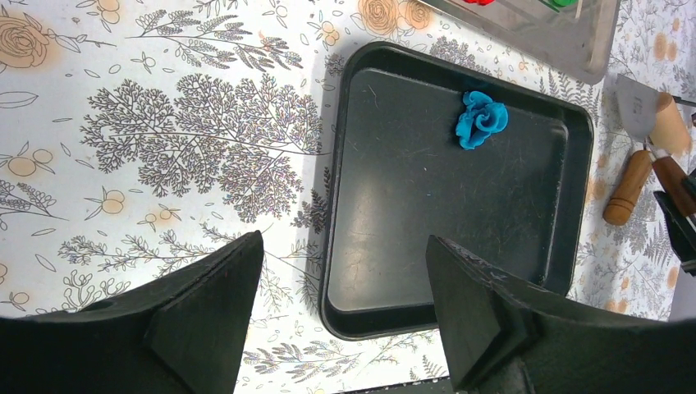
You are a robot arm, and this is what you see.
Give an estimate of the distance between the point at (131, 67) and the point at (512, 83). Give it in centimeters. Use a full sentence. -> The actual distance between the point at (131, 67) and the point at (512, 83) is close to 32 centimeters.
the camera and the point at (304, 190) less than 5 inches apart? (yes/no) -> No.
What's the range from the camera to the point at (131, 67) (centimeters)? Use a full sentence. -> Along the camera's viewing axis, the point at (131, 67) is 22 centimeters out.
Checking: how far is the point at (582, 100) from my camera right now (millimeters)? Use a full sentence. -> The point at (582, 100) has a depth from the camera of 444 millimeters.
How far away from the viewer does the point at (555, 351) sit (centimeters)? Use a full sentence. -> The z-distance from the camera to the point at (555, 351) is 6 centimeters.
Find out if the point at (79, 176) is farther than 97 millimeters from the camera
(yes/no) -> Yes.
